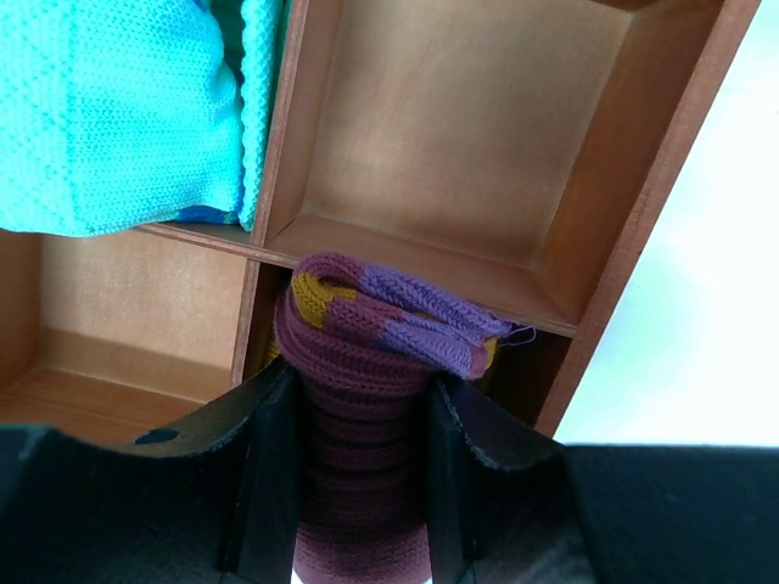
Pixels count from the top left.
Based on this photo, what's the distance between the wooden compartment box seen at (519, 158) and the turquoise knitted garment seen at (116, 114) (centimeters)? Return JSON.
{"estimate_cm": 11.2}
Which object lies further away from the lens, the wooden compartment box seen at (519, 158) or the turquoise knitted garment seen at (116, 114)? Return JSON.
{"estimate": "wooden compartment box"}
